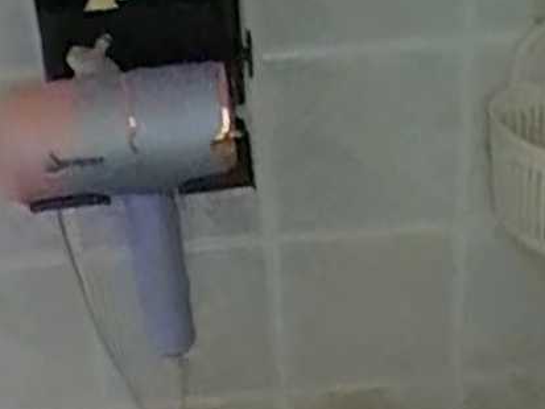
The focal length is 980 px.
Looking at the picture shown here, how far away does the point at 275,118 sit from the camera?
2.375 ft

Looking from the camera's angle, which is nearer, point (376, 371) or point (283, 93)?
point (283, 93)

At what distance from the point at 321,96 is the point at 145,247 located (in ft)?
0.572

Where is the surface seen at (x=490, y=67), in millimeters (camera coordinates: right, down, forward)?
(160, -100, 722)

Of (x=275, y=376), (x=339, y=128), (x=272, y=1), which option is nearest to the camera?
(x=272, y=1)

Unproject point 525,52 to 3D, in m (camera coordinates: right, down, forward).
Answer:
(0.181, -0.109, 0.703)

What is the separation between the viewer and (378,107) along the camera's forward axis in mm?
746

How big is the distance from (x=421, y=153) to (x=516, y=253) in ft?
0.401

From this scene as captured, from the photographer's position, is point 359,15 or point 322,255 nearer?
point 359,15

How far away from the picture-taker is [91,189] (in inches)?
22.46

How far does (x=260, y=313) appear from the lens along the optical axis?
0.810 metres

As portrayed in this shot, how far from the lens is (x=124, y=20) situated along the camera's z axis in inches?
24.47

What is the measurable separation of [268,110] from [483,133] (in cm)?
17.2

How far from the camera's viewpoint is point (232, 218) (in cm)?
76.5

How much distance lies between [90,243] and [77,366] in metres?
0.133

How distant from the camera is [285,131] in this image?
2.404ft

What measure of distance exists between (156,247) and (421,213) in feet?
0.798

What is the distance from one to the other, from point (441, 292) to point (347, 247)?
0.299ft

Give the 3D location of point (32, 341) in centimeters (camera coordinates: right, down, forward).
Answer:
(-18.9, 10.8, 77.3)

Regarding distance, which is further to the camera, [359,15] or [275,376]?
[275,376]

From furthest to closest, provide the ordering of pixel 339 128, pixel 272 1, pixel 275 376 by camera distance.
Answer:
pixel 275 376 → pixel 339 128 → pixel 272 1

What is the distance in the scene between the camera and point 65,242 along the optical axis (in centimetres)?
69.7

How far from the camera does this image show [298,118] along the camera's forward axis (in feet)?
2.391
